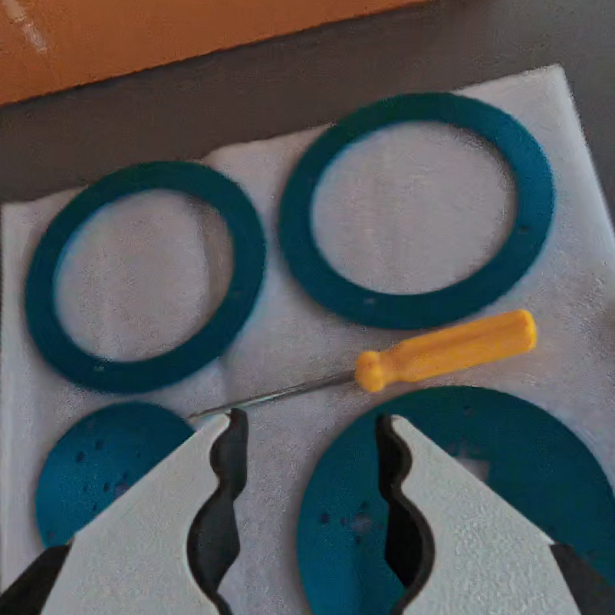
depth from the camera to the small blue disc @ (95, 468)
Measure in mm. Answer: 261
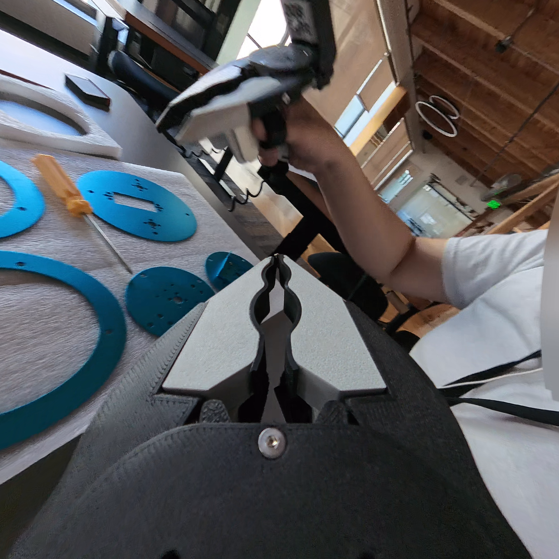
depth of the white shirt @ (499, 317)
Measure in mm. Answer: 272
